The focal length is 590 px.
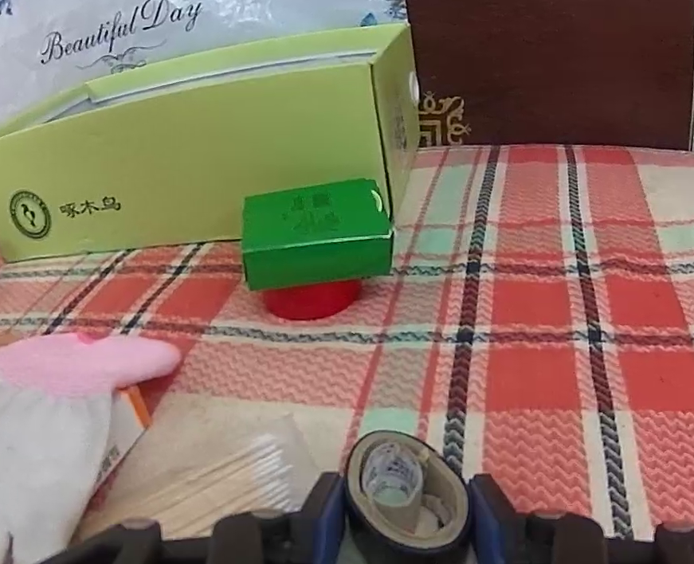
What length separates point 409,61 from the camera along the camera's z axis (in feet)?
1.25

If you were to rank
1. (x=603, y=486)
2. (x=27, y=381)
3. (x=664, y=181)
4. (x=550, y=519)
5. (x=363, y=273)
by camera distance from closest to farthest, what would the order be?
1. (x=550, y=519)
2. (x=603, y=486)
3. (x=27, y=381)
4. (x=363, y=273)
5. (x=664, y=181)

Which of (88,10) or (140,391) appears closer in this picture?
(140,391)

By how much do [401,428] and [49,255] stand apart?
0.28m

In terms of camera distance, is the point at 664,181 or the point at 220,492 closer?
the point at 220,492

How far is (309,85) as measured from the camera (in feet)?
0.89

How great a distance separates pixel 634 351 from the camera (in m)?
0.20

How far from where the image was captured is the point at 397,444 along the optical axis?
0.14 meters

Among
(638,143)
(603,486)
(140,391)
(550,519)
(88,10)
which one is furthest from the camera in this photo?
(88,10)

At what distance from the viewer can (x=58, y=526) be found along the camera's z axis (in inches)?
5.87

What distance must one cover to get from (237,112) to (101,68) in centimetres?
26.4

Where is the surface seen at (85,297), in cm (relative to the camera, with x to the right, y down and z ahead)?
(-14.3, 0.5, 30.3)

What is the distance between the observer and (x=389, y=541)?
11.0 cm

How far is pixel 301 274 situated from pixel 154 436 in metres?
0.09

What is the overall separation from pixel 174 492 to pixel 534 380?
13.0cm

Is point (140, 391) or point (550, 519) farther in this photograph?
point (140, 391)

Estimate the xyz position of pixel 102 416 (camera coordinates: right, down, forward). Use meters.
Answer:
(-0.084, 0.043, 0.187)

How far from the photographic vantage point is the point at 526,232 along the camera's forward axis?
291 mm

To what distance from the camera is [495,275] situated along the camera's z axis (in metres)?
0.26

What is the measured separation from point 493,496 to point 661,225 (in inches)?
8.89

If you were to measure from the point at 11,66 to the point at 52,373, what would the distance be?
0.42m

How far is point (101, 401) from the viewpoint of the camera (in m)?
0.19

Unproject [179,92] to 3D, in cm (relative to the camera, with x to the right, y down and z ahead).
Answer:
(-8.6, -9.8, 28.4)
